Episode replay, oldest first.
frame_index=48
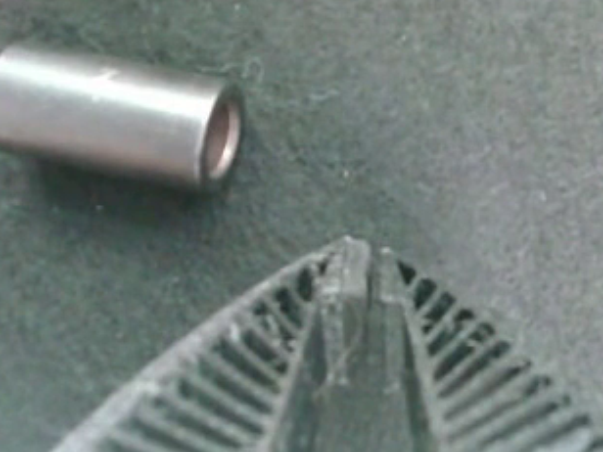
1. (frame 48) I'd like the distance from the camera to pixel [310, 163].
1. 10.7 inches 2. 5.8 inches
2
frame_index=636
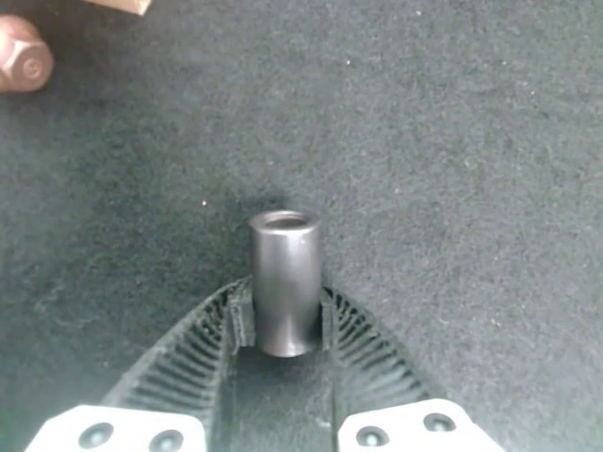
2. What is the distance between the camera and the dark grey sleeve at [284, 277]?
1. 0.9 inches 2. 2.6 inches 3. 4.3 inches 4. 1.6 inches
3
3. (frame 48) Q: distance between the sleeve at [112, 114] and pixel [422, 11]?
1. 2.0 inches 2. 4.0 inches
1
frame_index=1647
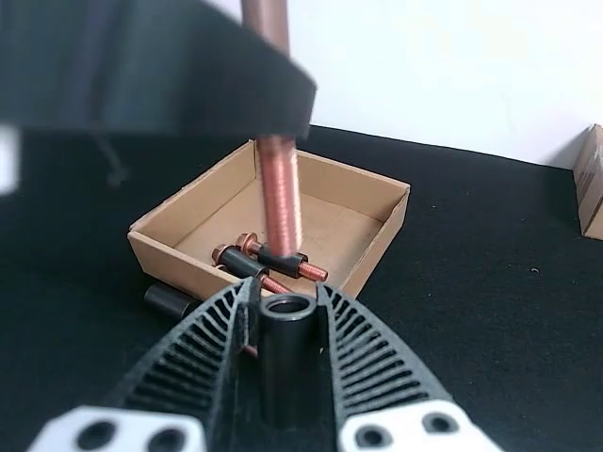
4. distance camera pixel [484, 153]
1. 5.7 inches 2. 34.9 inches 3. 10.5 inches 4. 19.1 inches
4
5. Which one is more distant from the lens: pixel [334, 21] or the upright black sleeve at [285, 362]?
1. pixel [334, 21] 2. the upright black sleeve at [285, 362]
1
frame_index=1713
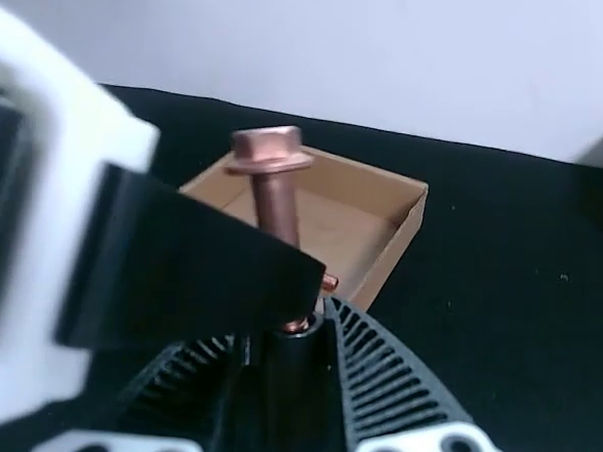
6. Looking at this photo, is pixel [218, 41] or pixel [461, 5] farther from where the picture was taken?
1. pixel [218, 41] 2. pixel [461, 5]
1
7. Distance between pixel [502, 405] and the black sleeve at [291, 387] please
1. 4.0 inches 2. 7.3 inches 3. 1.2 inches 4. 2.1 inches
2
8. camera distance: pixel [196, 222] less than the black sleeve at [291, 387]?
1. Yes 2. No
1
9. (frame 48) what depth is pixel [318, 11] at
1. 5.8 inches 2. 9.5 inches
1
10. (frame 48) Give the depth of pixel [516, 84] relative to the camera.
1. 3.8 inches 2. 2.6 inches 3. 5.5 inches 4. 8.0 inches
3
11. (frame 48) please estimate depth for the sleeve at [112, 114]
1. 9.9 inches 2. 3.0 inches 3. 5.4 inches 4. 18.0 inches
3
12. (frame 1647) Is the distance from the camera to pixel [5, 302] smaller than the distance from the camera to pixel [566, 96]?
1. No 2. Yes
2
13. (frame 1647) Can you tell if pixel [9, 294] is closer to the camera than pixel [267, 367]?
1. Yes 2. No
2
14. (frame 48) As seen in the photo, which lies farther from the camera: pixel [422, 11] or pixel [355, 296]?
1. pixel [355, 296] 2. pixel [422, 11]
2
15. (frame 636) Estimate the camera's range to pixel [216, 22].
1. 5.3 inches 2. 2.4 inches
1
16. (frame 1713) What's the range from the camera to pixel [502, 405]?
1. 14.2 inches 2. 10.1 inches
2
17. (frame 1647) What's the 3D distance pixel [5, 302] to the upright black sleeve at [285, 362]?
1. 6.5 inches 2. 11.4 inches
2
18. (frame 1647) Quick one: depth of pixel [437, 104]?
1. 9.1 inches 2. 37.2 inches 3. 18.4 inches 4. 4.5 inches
3
